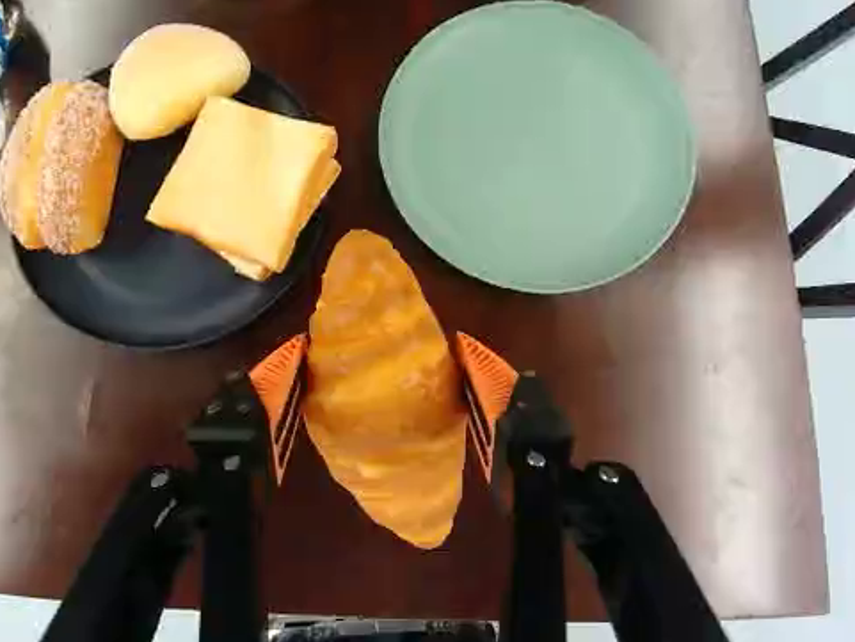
<question>For this image, determine the depth of the round green plate.
A: 352 mm B: 133 mm C: 216 mm</question>
<answer>A</answer>
<question>Please work out how wide the round green plate is.
A: 126 mm B: 256 mm</question>
<answer>B</answer>
